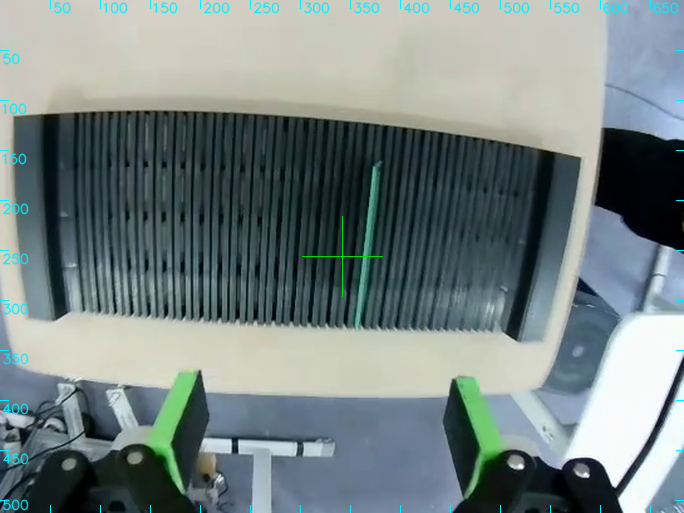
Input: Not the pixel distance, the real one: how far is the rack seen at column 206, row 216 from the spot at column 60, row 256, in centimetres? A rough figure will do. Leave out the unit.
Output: 14
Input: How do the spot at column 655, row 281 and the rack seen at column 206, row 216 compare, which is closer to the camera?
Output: rack seen at column 206, row 216
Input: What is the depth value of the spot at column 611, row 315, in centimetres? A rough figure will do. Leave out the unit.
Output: 99
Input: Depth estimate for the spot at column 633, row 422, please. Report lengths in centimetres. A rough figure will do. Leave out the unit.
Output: 54
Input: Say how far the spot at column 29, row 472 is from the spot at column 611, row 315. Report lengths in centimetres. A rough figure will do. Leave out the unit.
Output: 191
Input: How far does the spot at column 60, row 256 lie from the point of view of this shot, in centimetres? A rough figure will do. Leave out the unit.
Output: 33
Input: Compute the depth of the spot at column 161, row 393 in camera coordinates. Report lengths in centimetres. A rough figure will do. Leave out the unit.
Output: 146
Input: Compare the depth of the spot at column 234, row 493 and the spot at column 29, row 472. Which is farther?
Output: spot at column 234, row 493
